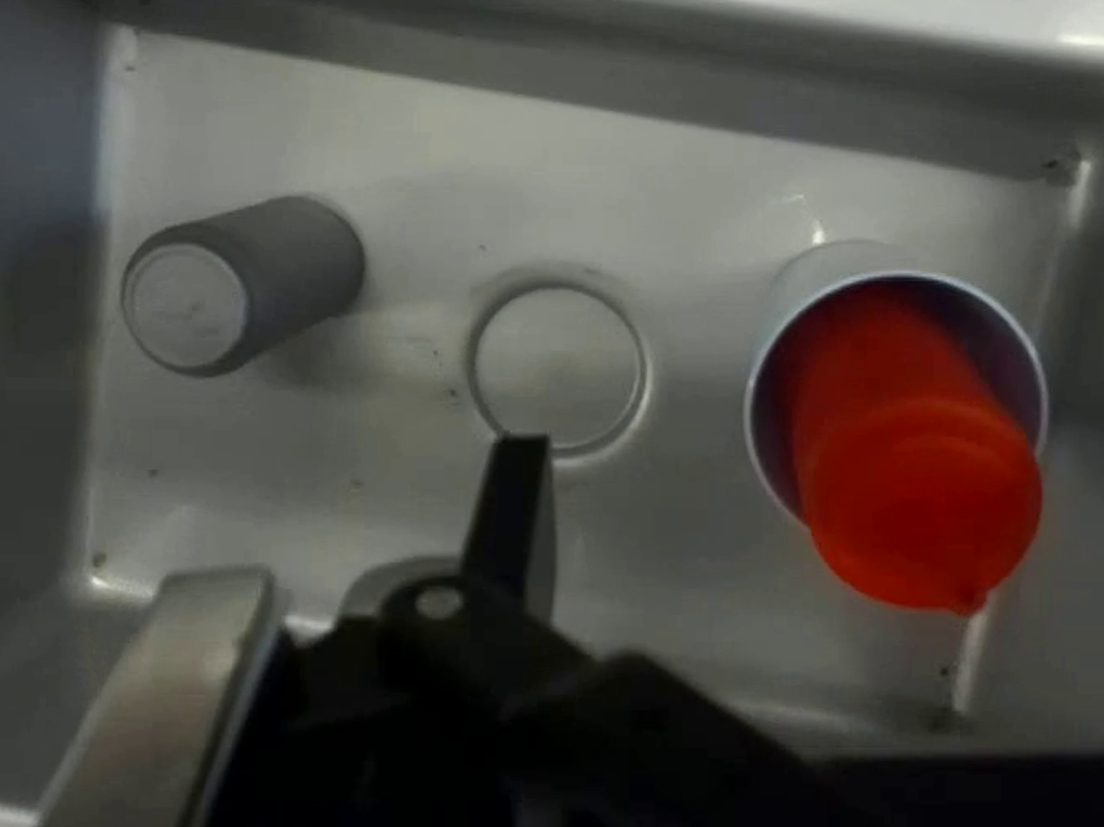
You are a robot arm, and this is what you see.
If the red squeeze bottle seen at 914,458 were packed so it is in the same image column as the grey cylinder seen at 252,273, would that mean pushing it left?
Yes
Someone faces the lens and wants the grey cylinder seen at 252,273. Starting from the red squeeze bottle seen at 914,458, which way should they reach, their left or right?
Right
